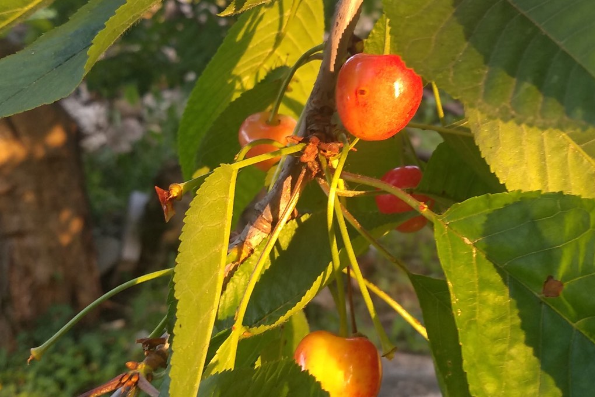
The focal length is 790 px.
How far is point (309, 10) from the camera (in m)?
0.249
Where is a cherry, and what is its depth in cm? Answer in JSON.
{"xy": [377, 96], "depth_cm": 17.9}
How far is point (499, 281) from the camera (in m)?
0.167
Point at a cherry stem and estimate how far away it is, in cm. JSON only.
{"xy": [335, 257], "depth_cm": 18.7}
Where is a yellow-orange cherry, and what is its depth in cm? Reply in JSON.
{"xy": [267, 132], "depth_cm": 22.7}
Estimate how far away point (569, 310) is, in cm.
16.1
